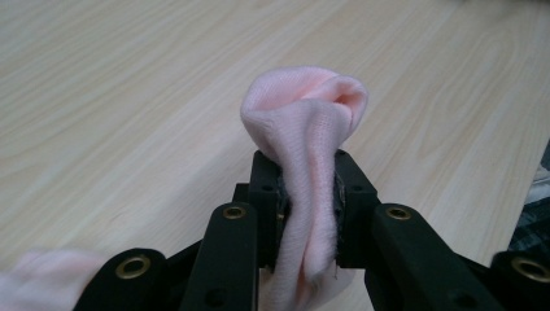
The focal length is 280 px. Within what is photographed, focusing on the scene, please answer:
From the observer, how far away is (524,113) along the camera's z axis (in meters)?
0.208

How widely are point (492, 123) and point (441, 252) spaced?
194 mm

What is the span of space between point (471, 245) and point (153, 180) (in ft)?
0.616

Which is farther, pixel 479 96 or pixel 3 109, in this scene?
pixel 479 96

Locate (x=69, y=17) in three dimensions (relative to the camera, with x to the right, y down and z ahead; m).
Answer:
(-0.167, -0.112, 0.227)

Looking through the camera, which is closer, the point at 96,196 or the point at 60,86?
the point at 96,196

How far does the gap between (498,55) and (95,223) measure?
32.4 cm

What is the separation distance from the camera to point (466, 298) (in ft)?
0.156

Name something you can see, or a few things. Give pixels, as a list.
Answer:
- sock [305, 130]

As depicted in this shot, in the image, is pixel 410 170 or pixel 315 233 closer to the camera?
pixel 315 233

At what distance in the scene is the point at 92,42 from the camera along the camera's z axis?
0.216 m

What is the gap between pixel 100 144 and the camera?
0.576 feet

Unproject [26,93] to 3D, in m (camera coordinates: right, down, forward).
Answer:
(-0.169, -0.042, 0.190)

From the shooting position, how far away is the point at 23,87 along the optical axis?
0.192 metres

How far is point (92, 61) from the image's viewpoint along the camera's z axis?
20.7 cm

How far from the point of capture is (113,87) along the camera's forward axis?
19.7 cm

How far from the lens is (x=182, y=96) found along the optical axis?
19.7cm
